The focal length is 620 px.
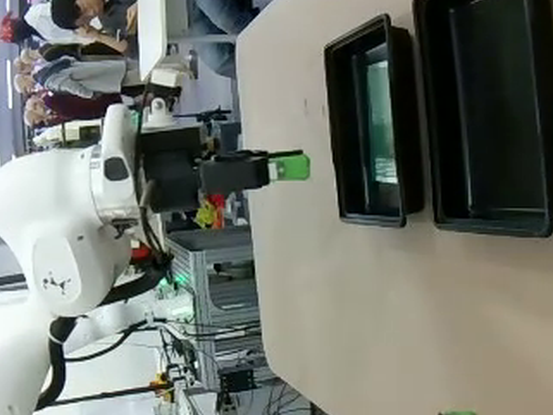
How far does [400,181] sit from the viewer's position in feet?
1.786

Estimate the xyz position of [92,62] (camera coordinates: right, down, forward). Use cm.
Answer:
(-148.7, -119.3, 484.8)

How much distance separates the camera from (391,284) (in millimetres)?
627

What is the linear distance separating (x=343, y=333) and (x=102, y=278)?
0.310 metres

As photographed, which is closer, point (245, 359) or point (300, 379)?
point (300, 379)

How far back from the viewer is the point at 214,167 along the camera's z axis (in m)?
0.610

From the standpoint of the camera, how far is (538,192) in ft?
1.326

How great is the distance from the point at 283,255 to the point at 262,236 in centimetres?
10.1

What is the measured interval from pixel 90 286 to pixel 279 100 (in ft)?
1.386

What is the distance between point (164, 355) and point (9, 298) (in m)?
1.676

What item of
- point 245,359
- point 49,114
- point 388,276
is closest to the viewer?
point 388,276

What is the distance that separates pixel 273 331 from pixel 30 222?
529 mm

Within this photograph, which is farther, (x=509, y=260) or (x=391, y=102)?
(x=391, y=102)

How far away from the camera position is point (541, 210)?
0.397m

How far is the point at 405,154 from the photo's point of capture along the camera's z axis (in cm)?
54.7

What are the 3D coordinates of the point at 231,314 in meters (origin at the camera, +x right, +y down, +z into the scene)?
(-0.195, 0.459, 2.666)

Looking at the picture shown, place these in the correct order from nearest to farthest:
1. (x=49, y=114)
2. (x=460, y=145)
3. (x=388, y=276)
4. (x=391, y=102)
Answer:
(x=460, y=145), (x=391, y=102), (x=388, y=276), (x=49, y=114)

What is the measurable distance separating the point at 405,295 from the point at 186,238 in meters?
2.398

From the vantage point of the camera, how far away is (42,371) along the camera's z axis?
0.675 meters

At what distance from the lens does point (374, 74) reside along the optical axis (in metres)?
0.618

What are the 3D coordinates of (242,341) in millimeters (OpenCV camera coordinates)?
(-160, 615, 2825)

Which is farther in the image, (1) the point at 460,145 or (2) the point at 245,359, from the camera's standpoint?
(2) the point at 245,359

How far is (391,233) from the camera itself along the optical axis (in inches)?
24.35
